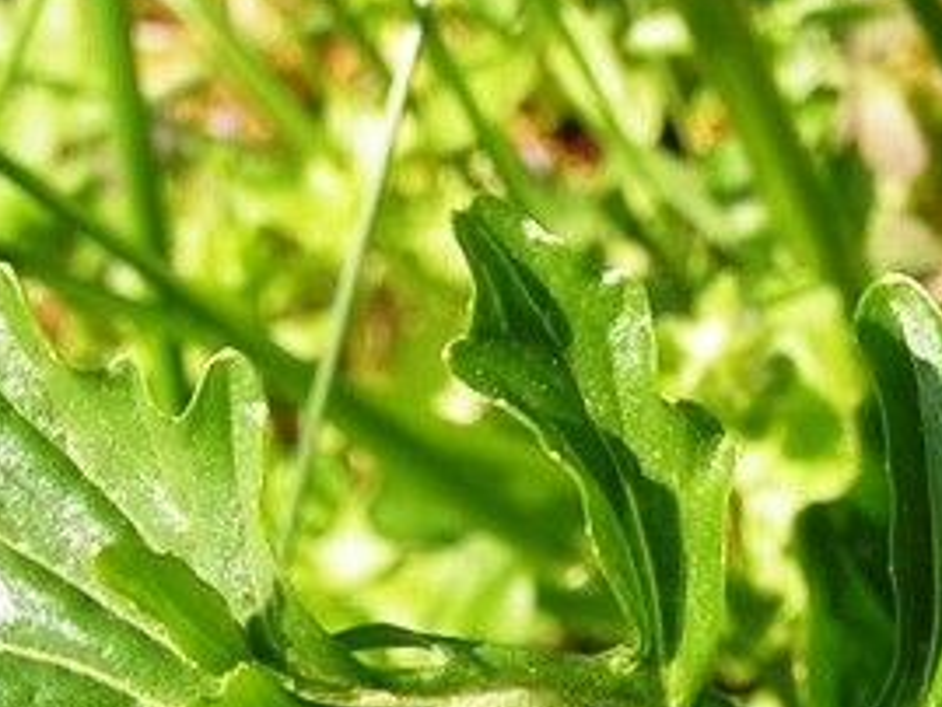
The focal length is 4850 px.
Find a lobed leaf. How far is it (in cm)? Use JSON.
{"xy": [604, 428], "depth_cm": 19.3}
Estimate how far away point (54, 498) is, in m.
0.199
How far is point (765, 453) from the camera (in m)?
0.300
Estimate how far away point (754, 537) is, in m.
0.297
